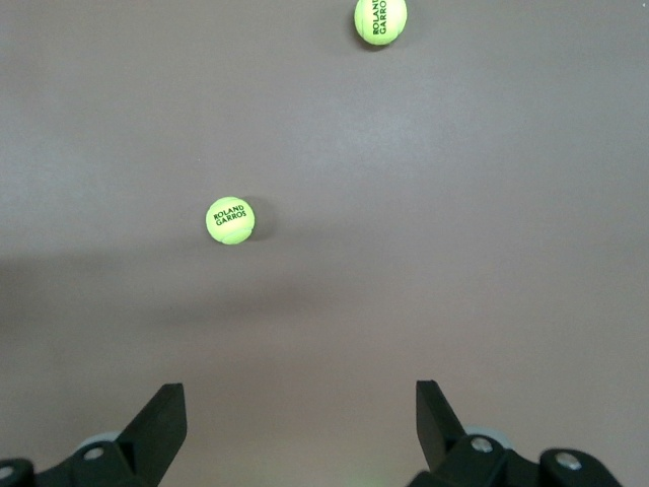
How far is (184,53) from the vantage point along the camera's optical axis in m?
0.553

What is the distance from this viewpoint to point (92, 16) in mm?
543

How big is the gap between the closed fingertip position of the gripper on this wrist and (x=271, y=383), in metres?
0.513

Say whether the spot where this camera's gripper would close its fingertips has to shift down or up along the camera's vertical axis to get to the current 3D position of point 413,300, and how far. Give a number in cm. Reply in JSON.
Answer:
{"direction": "down", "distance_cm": 2.8}

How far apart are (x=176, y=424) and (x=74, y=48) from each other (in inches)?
24.15

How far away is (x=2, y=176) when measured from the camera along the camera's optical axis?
578 millimetres

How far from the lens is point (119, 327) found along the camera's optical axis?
622mm

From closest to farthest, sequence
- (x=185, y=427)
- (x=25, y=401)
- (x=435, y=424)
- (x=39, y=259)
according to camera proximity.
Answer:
(x=435, y=424) < (x=185, y=427) < (x=39, y=259) < (x=25, y=401)

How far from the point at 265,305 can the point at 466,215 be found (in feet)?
1.123

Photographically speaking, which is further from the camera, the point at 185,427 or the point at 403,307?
the point at 403,307

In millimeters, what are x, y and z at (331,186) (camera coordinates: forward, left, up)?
(589, -6, 88)

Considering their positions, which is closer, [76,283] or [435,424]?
[435,424]

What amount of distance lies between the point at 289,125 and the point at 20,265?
1.536 ft

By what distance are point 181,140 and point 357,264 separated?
321mm

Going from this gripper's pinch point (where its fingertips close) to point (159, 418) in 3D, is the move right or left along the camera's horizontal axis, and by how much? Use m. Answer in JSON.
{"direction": "left", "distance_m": 0.043}

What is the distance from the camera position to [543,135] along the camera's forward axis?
0.580 m

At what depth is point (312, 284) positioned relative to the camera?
0.614 m

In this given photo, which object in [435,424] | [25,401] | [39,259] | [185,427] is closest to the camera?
[435,424]

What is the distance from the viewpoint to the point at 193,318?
2.039 ft

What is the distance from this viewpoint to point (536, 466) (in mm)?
102

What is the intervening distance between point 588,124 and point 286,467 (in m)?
0.730

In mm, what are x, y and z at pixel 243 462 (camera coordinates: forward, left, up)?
(666, 142, -371)

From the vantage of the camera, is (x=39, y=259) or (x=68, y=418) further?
(x=68, y=418)

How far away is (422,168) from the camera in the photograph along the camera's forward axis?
58.6 cm

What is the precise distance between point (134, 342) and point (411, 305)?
0.447 meters

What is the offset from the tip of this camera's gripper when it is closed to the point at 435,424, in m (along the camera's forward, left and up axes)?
(-0.043, -0.045, 0.004)

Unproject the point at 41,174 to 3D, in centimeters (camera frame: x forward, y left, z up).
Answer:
(57.9, 42.6, 10.6)
